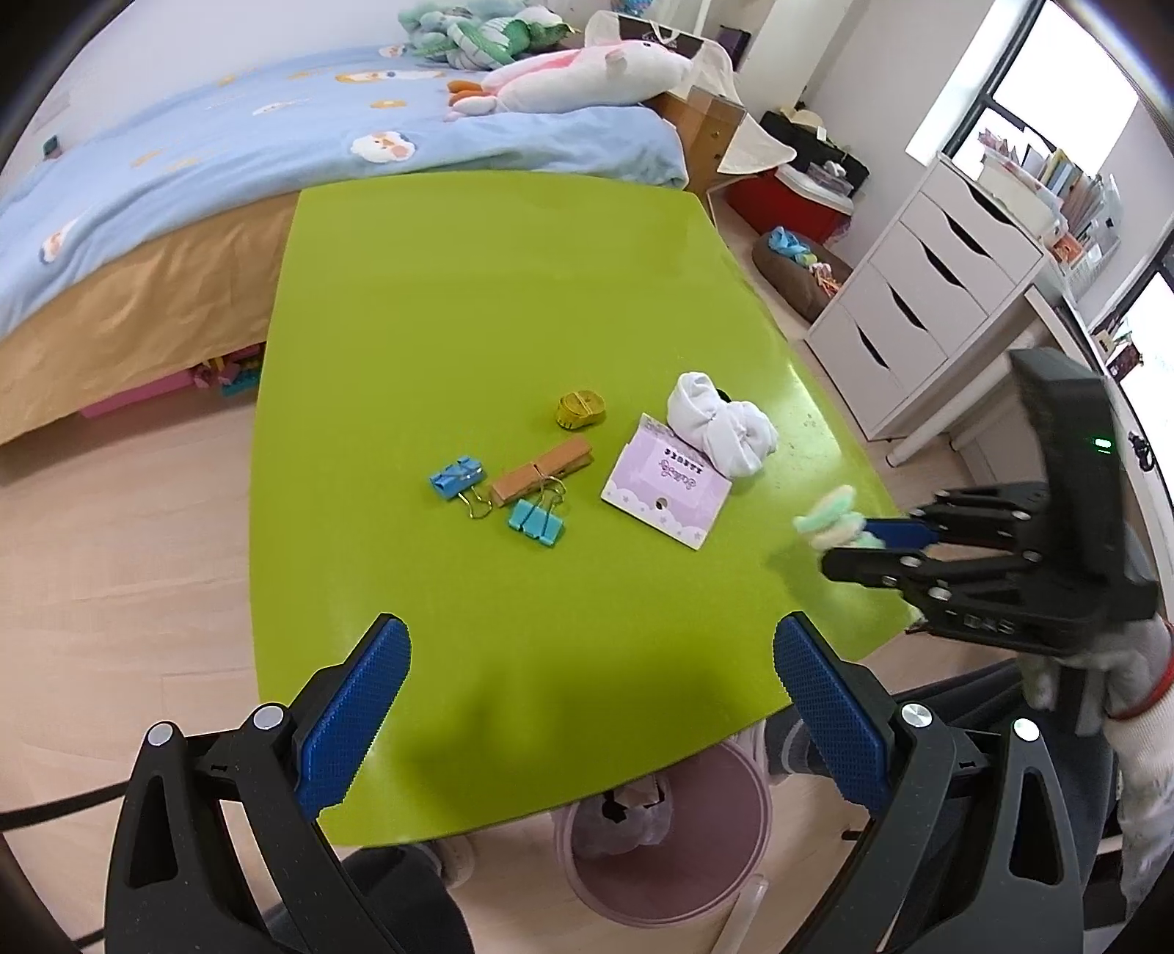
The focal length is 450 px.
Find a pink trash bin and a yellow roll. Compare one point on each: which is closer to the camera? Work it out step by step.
Pink trash bin: at (665, 830), depth ≈ 45.7 cm
Yellow roll: at (580, 409), depth ≈ 26.2 cm
Comparison: 26.2 < 45.7
Closer to the camera: yellow roll
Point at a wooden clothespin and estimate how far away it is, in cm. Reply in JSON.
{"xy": [544, 470], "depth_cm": 23.6}
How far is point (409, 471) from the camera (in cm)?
23.1
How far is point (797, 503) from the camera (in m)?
0.293
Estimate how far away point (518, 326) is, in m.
0.303
